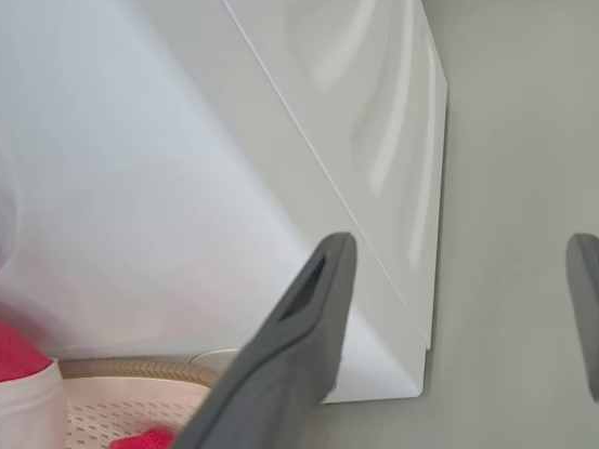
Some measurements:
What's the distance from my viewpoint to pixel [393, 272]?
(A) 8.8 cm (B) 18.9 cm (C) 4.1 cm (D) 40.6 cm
D
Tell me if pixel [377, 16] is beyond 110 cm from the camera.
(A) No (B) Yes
A
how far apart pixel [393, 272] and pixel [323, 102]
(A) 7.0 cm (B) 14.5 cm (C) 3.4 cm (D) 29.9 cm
B
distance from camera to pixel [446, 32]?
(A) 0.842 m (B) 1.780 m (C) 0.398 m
A
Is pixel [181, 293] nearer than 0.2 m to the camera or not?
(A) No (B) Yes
A
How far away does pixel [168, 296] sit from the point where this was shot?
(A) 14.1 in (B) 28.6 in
A
